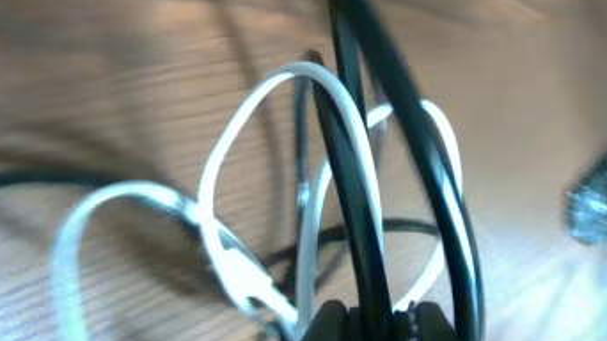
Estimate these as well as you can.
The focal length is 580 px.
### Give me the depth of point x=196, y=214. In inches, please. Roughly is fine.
roughly 8 inches

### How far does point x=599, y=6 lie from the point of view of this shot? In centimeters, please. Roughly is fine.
roughly 42 centimeters

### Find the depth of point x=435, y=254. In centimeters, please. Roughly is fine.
roughly 28 centimeters

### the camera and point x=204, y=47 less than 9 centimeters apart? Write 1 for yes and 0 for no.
0

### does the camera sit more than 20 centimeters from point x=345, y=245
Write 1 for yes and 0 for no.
1

